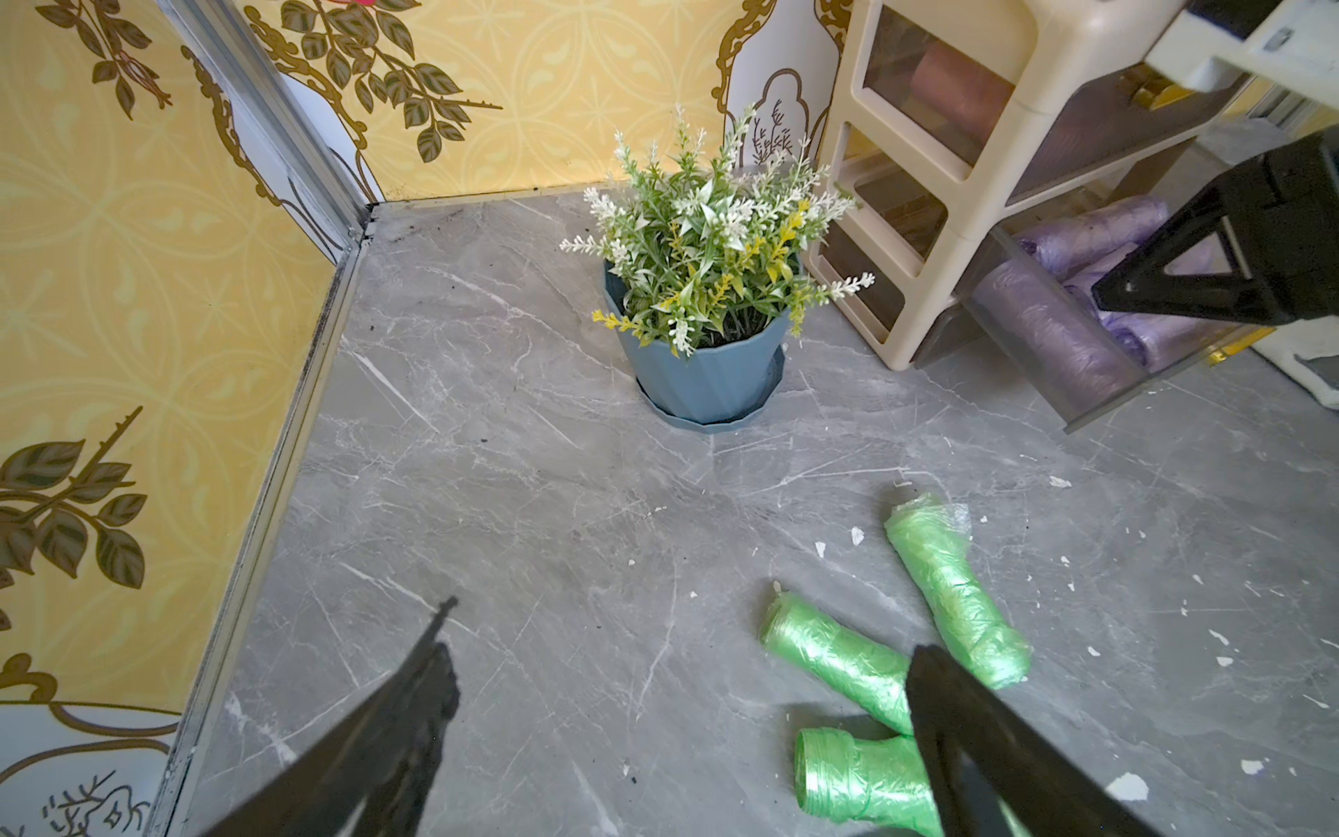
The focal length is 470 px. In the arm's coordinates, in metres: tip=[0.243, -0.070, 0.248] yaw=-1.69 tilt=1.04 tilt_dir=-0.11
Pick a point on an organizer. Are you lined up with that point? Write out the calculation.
Organizer: at (987, 111)
Where the gripper would land if it went straight down: (681, 709)
Offset right in the picture ≈ 0.181 m
Offset up in the picture ≈ 0.265 m
Picture right, in the arm's axes = (cos(yaw), sin(yaw)) = (cos(-1.69), sin(-1.69)) = (-0.119, -0.993)
Picture up, in the arm's axes = (-sin(yaw), cos(yaw)) = (0.993, -0.119)
Move = offset right × picture right + offset up × picture up = 0.181 × (-0.119, -0.993) + 0.265 × (0.993, -0.119) = (0.242, -0.211) m
New position = tip + move = (0.243, -0.070) + (0.242, -0.211) = (0.485, -0.281) m
Distance to move = √(0.242² + (-0.211)²) = 0.321 m
Lined up (within 0.02 m)? 0.321 ≥ 0.02, so no
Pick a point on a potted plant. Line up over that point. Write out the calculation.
Potted plant: at (704, 234)
Where the gripper would land if it went straight down: (681, 709)
Offset right in the picture ≈ 0.016 m
Offset up in the picture ≈ 0.199 m
Picture right, in the arm's axes = (cos(yaw), sin(yaw)) = (cos(-1.69), sin(-1.69)) = (-0.119, -0.993)
Picture up, in the arm's axes = (-sin(yaw), cos(yaw)) = (0.993, -0.119)
Move = offset right × picture right + offset up × picture up = 0.016 × (-0.119, -0.993) + 0.199 × (0.993, -0.119) = (0.196, -0.040) m
New position = tip + move = (0.243, -0.070) + (0.196, -0.040) = (0.439, -0.110) m
Distance to move = √(0.196² + (-0.040)²) = 0.200 m
Lined up already (within 0.02 m)? 0.200 ≥ 0.02, so no
